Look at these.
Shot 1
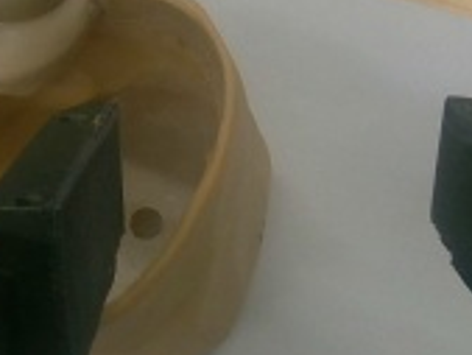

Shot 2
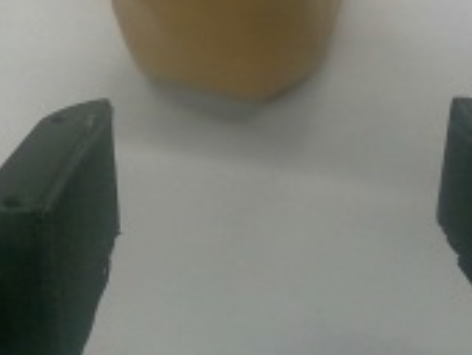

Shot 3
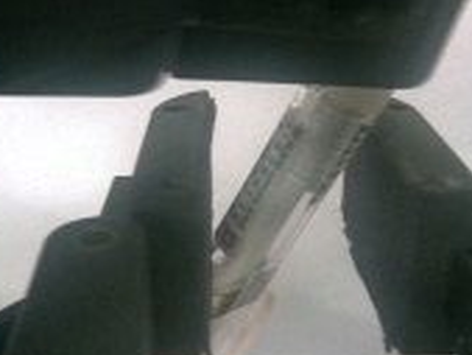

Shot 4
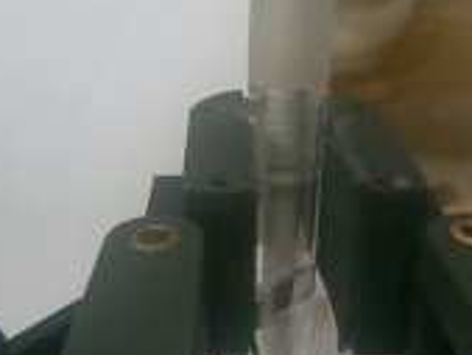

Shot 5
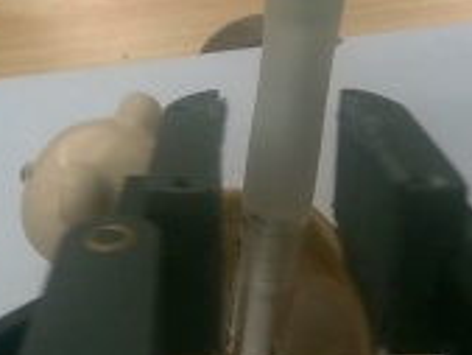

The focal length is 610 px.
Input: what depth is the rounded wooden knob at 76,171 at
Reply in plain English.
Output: About 94 mm from the camera.
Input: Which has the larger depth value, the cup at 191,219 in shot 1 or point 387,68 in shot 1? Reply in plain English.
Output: My answer is point 387,68 in shot 1.
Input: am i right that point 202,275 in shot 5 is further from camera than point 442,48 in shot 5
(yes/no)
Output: no
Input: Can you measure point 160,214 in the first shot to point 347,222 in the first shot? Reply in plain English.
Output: Around 56 mm, point to point.
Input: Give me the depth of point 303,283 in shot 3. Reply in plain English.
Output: Looks like 147 mm.
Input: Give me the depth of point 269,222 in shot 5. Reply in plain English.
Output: Depth: 97 mm.
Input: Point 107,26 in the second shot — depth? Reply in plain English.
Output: Approximately 222 mm.
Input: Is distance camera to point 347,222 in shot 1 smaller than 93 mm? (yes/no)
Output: no
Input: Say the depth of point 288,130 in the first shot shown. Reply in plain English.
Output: That's 197 mm.
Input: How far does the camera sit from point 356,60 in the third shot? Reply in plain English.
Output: That's 66 mm.
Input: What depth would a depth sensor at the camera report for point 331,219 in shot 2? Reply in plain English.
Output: About 179 mm.
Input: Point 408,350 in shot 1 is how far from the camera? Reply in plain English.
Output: That's 167 mm.
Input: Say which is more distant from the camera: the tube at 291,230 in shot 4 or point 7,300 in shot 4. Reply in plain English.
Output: point 7,300 in shot 4
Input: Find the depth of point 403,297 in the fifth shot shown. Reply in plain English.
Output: Looks like 82 mm.
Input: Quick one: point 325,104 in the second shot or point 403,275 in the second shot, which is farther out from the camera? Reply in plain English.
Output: Point 325,104 in the second shot lies farther out.
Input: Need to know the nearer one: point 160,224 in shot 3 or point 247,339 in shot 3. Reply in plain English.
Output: That's point 160,224 in shot 3.
